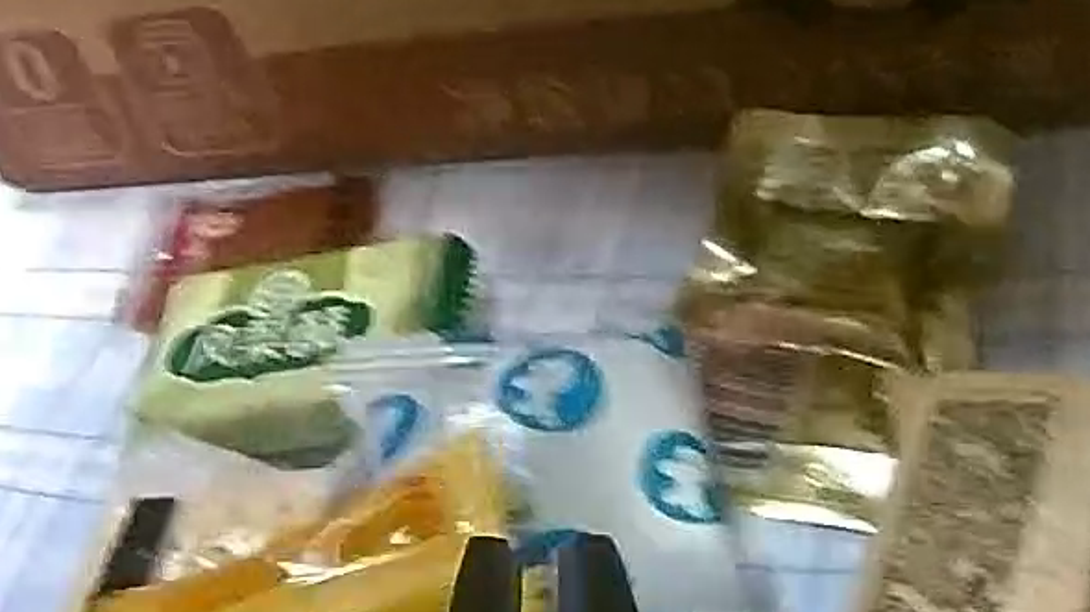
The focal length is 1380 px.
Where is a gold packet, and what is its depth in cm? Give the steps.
Location: (852, 248)
Endpoints: (694, 272), (974, 341)
Apparent size = √((974 − 694)² + (341 − 272)²) = 288 px
Physical size ≈ 5.2 cm
Depth = focal length × physical size / apparent size = 1380 × 5.2 / 288 = 24.9 cm
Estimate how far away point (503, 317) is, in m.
0.264
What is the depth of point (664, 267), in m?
0.263
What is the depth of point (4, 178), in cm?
35.1
